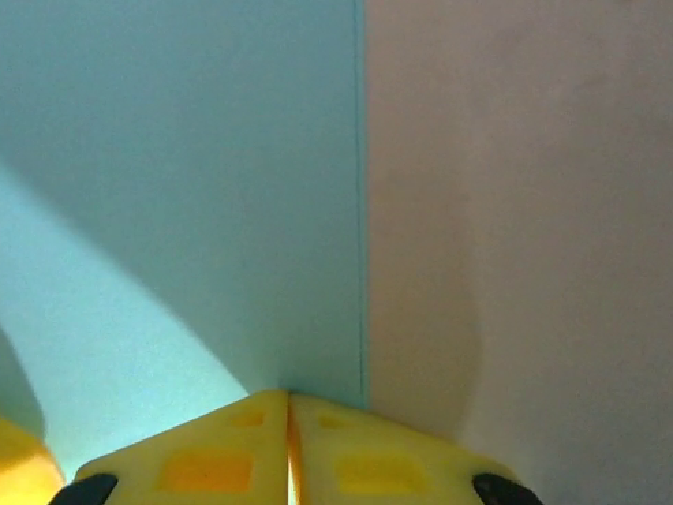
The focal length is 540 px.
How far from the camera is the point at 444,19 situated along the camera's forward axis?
0.050m

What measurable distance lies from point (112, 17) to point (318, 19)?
0.037m

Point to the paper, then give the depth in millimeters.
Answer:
[133, 142], 88 millimeters

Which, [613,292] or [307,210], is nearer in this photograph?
[613,292]

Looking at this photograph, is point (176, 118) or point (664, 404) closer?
point (664, 404)

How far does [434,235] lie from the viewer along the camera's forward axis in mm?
63

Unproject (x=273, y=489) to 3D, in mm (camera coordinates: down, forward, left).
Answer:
(27, 62, 7)

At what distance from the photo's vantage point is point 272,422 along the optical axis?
7.9 cm

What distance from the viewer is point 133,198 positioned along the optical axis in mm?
94

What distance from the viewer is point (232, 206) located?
83 mm

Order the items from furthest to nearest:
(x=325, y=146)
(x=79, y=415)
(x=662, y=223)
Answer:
(x=79, y=415), (x=325, y=146), (x=662, y=223)

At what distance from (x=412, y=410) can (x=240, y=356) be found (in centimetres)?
3.3

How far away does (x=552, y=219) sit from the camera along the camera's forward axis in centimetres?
5.3

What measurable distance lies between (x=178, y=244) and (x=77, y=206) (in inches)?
1.07

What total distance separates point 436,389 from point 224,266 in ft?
0.128

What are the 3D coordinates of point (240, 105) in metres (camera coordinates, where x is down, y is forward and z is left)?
(-0.021, 0.075, 0.014)

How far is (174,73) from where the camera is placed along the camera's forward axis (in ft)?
0.254

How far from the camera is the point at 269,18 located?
67 mm
